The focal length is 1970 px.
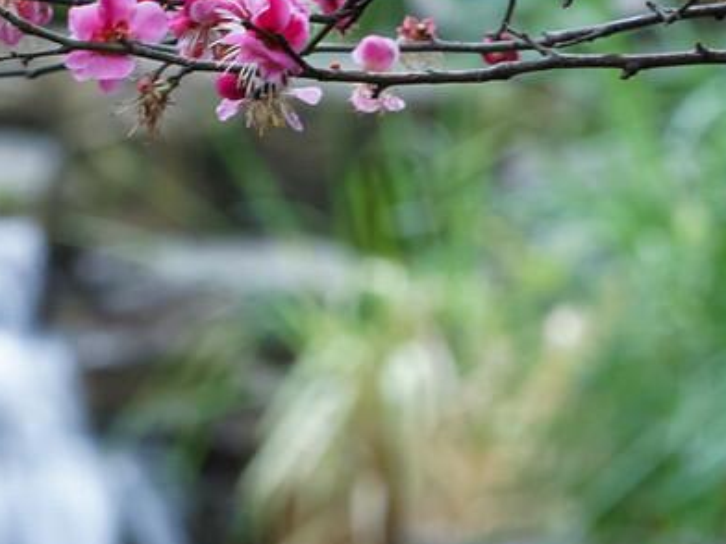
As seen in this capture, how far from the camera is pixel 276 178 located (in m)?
7.58

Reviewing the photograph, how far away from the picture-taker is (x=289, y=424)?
5049 mm

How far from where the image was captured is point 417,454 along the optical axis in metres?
4.89

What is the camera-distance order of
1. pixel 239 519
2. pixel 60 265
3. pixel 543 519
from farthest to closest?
pixel 60 265, pixel 239 519, pixel 543 519

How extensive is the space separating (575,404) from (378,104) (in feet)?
11.9

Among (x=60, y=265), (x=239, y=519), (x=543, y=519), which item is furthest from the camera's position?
(x=60, y=265)

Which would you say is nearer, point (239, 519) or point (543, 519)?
point (543, 519)

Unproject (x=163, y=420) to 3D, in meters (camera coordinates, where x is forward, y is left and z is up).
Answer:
(5.77, 0.58, -0.44)

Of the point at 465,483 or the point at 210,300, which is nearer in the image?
the point at 465,483

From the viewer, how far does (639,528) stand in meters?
4.24

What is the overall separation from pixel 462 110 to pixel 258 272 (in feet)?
3.00

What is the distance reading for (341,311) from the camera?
534 cm

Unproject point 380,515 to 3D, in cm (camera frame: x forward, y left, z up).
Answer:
(496, -4, -61)

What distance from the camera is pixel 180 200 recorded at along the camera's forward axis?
7263 millimetres

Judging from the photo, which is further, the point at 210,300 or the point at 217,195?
the point at 217,195

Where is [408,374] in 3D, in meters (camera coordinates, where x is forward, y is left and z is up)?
(4.89, -0.11, -0.25)

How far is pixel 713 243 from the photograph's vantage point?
14.4ft

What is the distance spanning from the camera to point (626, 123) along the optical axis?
15.6 ft

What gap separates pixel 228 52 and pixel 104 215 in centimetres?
612

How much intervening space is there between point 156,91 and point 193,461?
16.3ft

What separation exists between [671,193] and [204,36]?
3836 mm

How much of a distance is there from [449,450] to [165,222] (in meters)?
2.44

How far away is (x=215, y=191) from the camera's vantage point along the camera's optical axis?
750 centimetres
